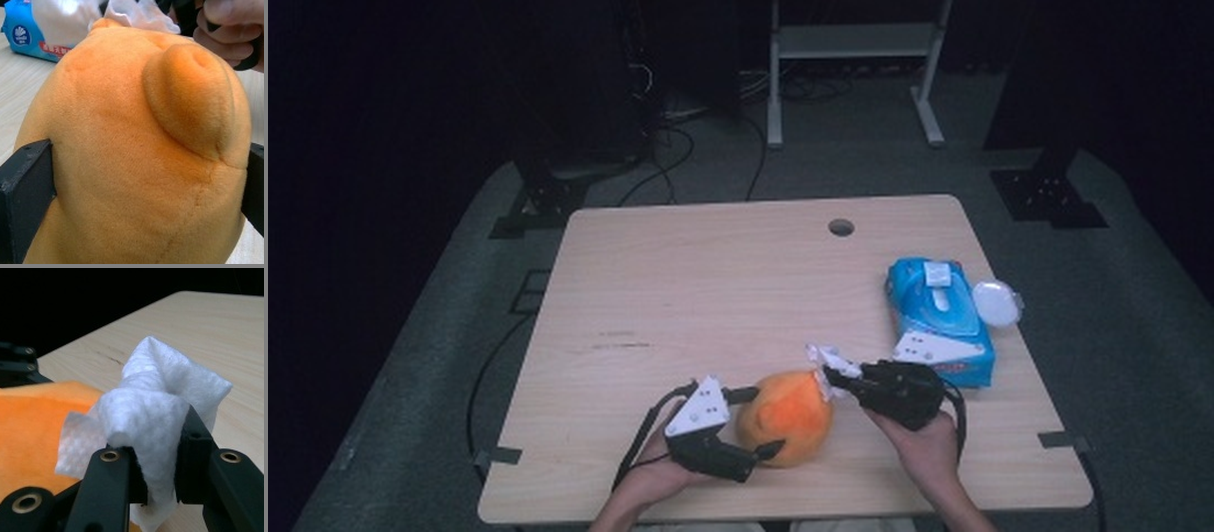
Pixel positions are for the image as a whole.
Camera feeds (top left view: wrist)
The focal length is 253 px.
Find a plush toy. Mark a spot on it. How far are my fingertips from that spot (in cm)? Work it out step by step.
Where the fingertips would meet: pixel (140, 155), depth ≈ 11.4 cm
Plush toy: pixel (134, 162), depth ≈ 7.6 cm
Ahead = object depth - fingertip depth = 7.6 - 11.4 = -3.8 cm
Right of the fingertips ≈ -0.5 cm
Down from the fingertips ≈ 0.0 cm
Distance = sqrt(ahead^2 + right^2 + down^2) = sqrt((-3.8)^2 + (-0.5)^2 + 0.0^2) = 3.8 cm
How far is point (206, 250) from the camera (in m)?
0.076
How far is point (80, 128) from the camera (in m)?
0.082
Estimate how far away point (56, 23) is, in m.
0.141
